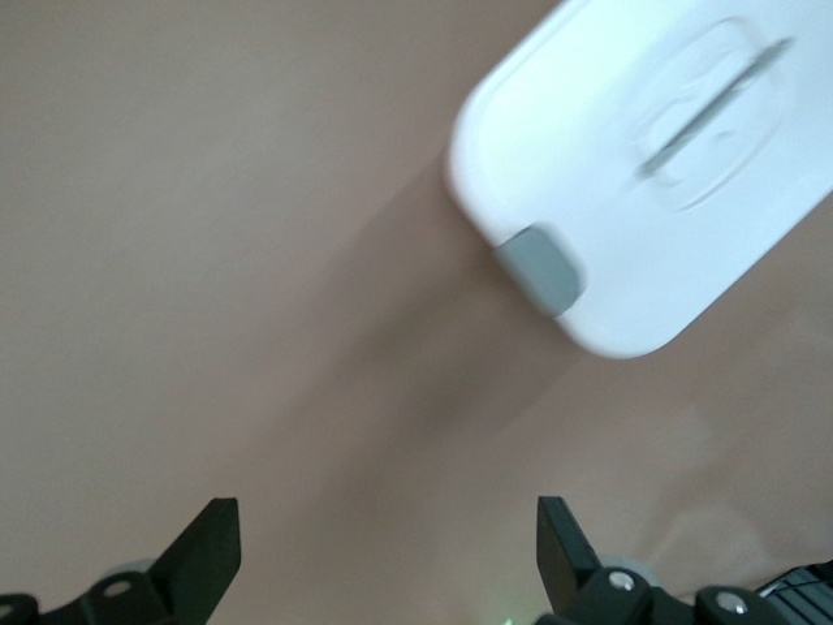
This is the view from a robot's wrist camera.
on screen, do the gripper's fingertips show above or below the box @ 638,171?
In the shot, the gripper's fingertips are below the box @ 638,171.
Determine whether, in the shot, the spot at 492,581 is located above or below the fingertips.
In the shot, the spot at 492,581 is below the fingertips.
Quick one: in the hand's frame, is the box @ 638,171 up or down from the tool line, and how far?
It's 14.6 cm up in the gripper's frame.
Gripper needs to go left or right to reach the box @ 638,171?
Easy: right.
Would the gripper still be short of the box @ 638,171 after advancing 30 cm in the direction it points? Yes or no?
no
